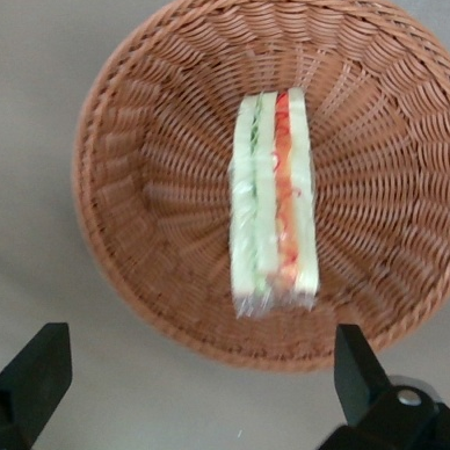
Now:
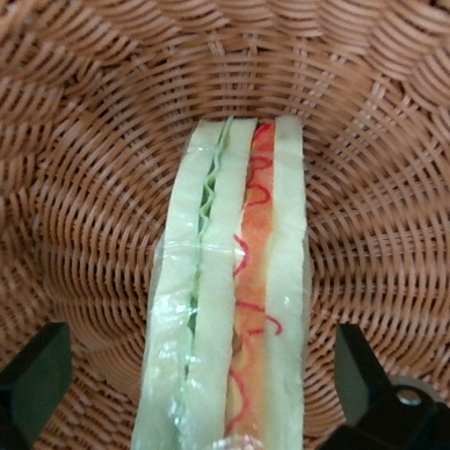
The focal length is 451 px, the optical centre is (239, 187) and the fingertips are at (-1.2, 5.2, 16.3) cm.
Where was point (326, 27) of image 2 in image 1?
[312, 35]
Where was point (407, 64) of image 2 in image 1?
[359, 51]
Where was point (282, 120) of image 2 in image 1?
[292, 90]
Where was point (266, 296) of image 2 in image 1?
[291, 178]
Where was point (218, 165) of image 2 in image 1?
[258, 118]
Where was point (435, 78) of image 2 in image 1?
[375, 57]
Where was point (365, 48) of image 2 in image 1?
[335, 44]
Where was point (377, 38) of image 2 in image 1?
[340, 39]
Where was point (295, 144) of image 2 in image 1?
[300, 102]
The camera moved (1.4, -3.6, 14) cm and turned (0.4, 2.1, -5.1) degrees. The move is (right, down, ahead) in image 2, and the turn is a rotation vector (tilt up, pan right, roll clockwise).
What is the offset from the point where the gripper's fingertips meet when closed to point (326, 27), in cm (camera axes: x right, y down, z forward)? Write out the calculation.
Same point in image 1: (312, 35)
Lens distortion: small
Corrected for the turn = (312, 35) rotated by (-0.4, -2.1, 5.1) degrees = (308, 46)
Parallax in y = 46 - 27 = 19 px
Pixels from centre = 46 - 187 = -141 px
Depth = (focal length × move down - pixels from centre × move ahead) / parallax = (451 × (-3.6) - (-141) × 14) / 19 = (-1623.6 - (-1974)) / 19 = 350.4 / 19 = 18.4 cm
Right of the camera = (x - centre x) × depth / focal length = (326 - 239) × 18.4 / 451 = 3.5 cm
Down from the camera = (y - centre y) × depth / focal length = (27 - 187) × 18.4 / 451 = -6.5 cm
From the fingertips = (right, down, depth) - fingertips = (3.5, -6.5, 18.4) - (-1.2, 5.2, 16.3) = (4.7, -11.7, 2.1) cm
Between the fingers? no
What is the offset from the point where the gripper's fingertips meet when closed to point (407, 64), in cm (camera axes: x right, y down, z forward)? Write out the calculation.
Same point in image 1: (359, 51)
Lens distortion: small
Corrected for the turn = (359, 51) rotated by (-0.4, -2.1, 5.1) degrees = (353, 66)
Parallax in x = 353 - 407 = -54 px
Pixels from centre = 353 - 239 = 114 px
Depth = (focal length × move right - pixels from centre × move ahead) / parallax = (451 × 1.4 - 114 × 14) / (-54) = (631.4 - 1596) / (-54) = -964.6 / (-54) = 17.9 cm
Right of the camera = (x - centre x) × depth / focal length = (407 - 239) × 17.9 / 451 = 6.7 cm
Down from the camera = (y - centre y) × depth / focal length = (64 - 187) × 17.9 / 451 = -4.9 cm
From the fingertips = (right, down, depth) - fingertips = (6.7, -4.9, 17.9) - (-1.2, 5.2, 16.3) = (7.9, -10.1, 1.6) cm
Between the fingers? no
